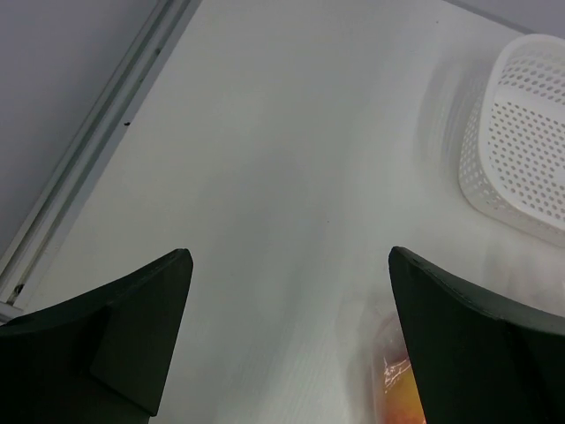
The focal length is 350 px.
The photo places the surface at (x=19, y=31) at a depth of 31.9 cm.
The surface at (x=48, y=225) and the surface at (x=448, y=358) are 42.9 cm apart.
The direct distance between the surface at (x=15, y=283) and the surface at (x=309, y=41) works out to 46.5 cm.
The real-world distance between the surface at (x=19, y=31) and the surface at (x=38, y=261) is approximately 23.0 cm.
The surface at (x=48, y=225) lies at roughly 38.5 cm from the camera.
